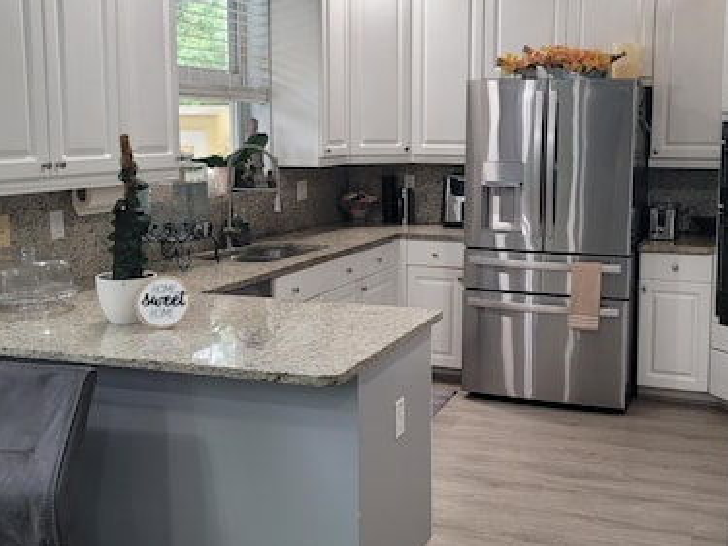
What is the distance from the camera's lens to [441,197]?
5740mm

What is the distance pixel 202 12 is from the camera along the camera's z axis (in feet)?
14.6

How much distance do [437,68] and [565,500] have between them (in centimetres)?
278

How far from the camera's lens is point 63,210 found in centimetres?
342

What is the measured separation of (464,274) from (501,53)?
1.37 m

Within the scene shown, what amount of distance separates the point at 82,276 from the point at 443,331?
2.36 meters

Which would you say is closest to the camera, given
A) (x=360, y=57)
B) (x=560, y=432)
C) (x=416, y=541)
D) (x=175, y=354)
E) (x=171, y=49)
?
(x=175, y=354)

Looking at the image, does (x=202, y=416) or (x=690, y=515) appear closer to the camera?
(x=202, y=416)

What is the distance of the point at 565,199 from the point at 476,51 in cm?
122

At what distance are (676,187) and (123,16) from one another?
336 centimetres

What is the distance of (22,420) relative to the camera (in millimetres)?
2269

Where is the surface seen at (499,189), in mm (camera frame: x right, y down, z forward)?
(734, -451, 4602)

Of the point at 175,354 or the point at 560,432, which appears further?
the point at 560,432

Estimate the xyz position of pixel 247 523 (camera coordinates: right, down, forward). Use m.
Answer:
(-0.33, 0.71, 2.54)

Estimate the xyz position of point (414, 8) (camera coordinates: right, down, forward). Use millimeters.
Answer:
(311, -1619, 5212)

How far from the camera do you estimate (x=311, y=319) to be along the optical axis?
2.79 m

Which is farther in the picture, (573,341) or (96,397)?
(573,341)

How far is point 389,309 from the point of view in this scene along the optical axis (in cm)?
292

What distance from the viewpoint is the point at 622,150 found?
14.1 feet

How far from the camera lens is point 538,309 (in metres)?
4.60

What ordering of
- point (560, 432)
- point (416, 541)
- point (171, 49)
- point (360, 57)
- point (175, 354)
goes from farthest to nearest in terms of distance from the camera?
point (360, 57)
point (560, 432)
point (171, 49)
point (416, 541)
point (175, 354)

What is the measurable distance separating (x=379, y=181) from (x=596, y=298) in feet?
6.41

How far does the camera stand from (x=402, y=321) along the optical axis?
8.96 ft
